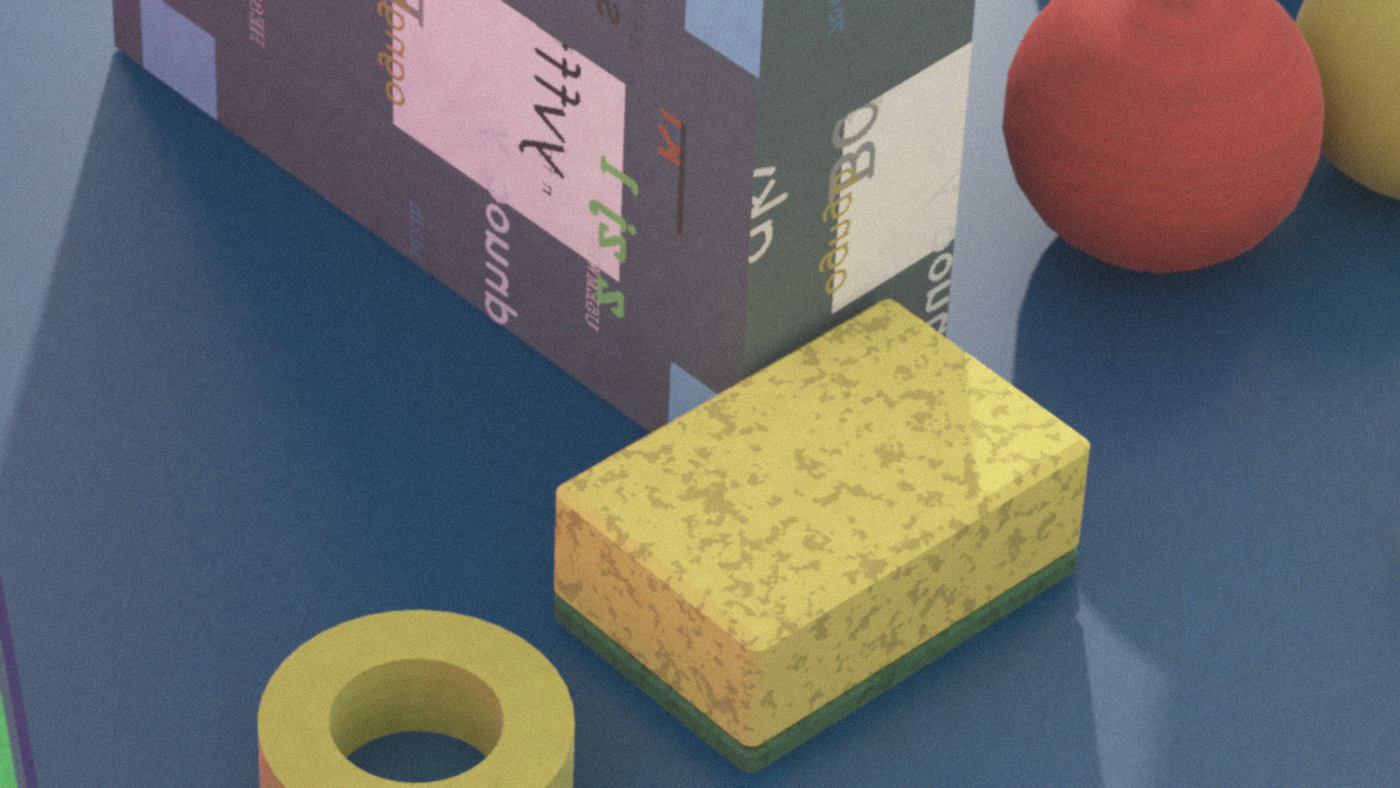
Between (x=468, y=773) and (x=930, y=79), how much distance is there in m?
0.166

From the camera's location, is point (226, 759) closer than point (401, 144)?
Yes

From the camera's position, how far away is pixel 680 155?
97.7cm

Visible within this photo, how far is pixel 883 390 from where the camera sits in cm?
99.0

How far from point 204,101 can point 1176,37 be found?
0.693ft

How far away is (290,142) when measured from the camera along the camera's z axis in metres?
1.081

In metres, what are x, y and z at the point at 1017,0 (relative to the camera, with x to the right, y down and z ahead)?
(0.070, -0.087, 1.141)

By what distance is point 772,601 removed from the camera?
945mm

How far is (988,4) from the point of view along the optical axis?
114.0cm

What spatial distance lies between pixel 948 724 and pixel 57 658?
169mm

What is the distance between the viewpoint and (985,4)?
3.740 feet

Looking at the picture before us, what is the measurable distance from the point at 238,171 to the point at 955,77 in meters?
0.173

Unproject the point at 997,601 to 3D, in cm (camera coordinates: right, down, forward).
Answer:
(5.7, 4.0, 99.0)

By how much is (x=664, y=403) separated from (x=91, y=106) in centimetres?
16.0

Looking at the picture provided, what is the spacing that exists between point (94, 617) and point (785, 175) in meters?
0.157

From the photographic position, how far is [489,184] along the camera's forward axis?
1.031 meters

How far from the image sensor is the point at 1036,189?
1.053 metres

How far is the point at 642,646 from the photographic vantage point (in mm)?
967

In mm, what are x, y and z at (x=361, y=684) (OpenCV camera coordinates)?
(-62, 54, 952)
